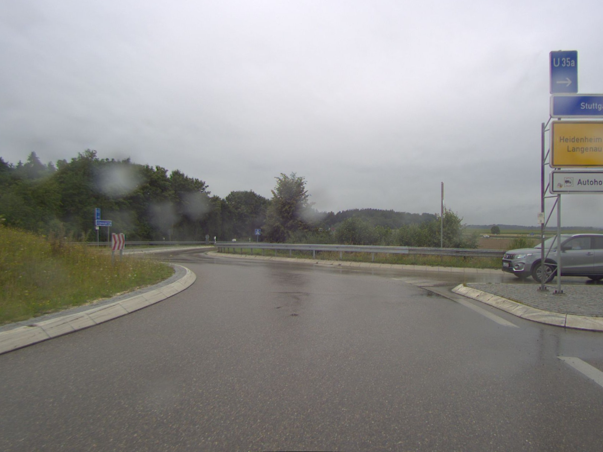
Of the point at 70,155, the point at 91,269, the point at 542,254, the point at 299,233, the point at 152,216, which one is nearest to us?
the point at 542,254

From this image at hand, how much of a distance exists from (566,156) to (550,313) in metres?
3.88

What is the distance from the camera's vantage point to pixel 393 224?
85.6 feet

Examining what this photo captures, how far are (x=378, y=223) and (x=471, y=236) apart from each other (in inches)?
306

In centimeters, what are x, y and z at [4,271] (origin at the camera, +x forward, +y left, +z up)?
(775, 620, -92)

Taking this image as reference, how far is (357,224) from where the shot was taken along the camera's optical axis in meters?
24.0

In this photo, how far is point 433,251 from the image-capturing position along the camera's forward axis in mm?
17206

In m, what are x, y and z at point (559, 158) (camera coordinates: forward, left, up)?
(8.29, -5.77, 1.45)

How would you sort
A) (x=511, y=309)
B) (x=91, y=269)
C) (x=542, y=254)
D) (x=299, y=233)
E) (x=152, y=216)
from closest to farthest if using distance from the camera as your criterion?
1. (x=511, y=309)
2. (x=542, y=254)
3. (x=91, y=269)
4. (x=299, y=233)
5. (x=152, y=216)

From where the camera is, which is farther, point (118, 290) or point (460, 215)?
point (460, 215)

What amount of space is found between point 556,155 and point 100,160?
5507cm

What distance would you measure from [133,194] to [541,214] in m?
55.3

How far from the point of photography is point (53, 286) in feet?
25.3

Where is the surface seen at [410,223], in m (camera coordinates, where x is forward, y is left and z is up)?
(21.49, -6.34, 0.16)

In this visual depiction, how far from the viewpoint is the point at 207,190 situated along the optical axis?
72.6 metres

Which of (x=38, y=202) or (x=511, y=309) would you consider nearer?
(x=511, y=309)

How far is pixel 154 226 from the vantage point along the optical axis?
60544 millimetres

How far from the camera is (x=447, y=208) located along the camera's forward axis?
21.1 metres

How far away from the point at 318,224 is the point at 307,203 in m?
2.28

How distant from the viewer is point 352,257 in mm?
18860

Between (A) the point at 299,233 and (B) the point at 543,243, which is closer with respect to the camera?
(B) the point at 543,243

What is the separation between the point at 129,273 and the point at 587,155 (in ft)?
36.6

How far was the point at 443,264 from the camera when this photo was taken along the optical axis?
1614 cm
